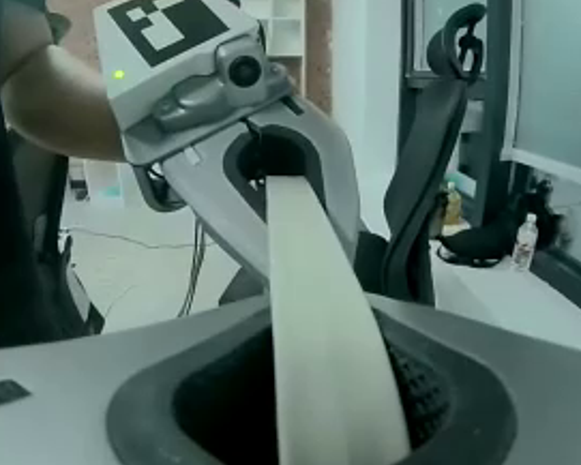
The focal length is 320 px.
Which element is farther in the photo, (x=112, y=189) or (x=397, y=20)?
(x=112, y=189)

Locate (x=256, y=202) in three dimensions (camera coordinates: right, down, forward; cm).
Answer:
(-1.7, -1.4, 15.6)

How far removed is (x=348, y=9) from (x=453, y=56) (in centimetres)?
199.7

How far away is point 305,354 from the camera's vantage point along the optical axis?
0.275 feet

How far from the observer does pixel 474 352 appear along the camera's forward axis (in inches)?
2.74

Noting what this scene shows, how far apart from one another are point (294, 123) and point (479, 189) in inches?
53.51

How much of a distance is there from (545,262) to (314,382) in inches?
52.49

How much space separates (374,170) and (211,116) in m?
2.139

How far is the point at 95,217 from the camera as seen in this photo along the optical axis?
2.385 meters

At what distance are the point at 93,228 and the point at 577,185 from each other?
2.801m

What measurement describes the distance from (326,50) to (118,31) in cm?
303.8

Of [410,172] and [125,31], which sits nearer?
[125,31]

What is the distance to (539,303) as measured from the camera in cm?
92.2

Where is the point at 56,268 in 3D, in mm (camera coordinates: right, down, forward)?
(-564, 117, 732)

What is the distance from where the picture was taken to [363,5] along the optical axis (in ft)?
5.617

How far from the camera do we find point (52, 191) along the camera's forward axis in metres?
0.764

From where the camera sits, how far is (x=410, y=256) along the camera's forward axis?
792 millimetres

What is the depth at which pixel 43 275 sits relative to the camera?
68.7 cm

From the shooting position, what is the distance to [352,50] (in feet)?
6.727

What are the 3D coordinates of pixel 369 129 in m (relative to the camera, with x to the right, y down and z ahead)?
(0.533, -0.673, 2.045)

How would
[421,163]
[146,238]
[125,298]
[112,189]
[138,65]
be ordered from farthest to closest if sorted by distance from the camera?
[112,189], [146,238], [125,298], [421,163], [138,65]

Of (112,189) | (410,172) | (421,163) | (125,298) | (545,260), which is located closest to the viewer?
(421,163)

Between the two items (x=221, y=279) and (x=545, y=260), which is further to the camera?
(x=221, y=279)
